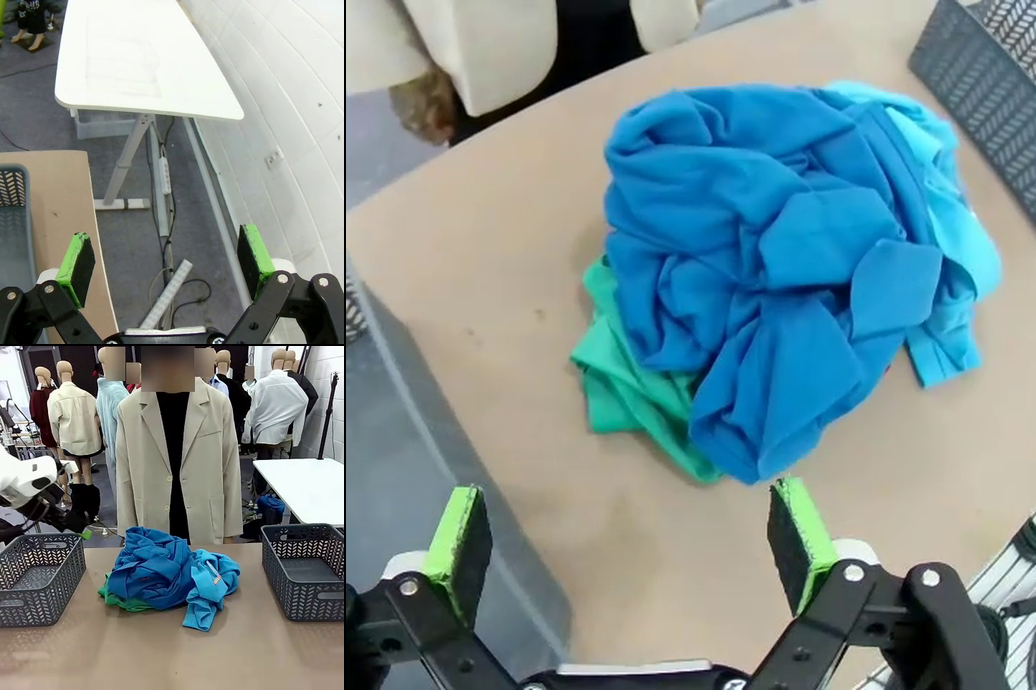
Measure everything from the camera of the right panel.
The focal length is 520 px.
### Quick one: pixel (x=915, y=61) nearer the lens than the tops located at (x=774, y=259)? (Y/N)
N

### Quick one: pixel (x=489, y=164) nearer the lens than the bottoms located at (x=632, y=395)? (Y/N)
N

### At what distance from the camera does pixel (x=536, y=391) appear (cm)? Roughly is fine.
38 centimetres

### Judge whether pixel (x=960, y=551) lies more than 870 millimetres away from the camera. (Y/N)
N

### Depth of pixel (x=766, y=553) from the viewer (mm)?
373 millimetres

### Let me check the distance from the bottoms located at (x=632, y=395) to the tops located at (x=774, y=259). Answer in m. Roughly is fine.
0.13 metres

